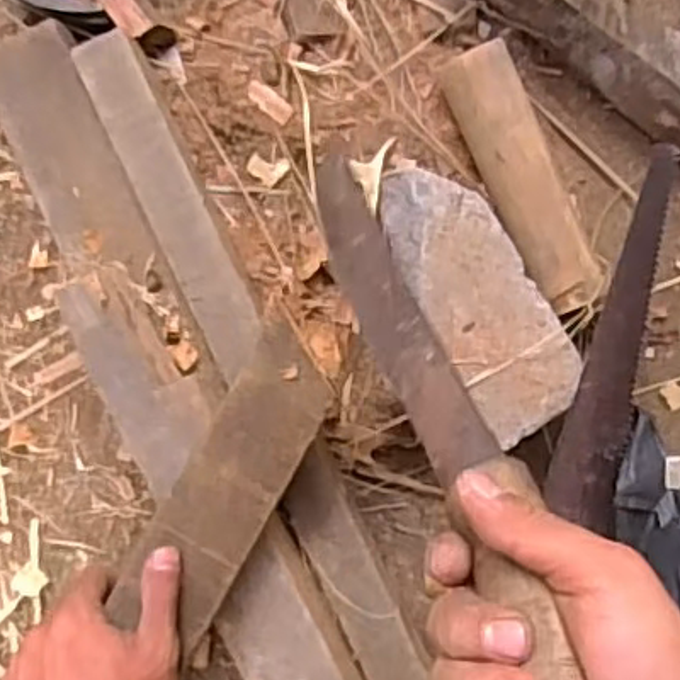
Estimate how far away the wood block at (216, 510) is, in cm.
55.3
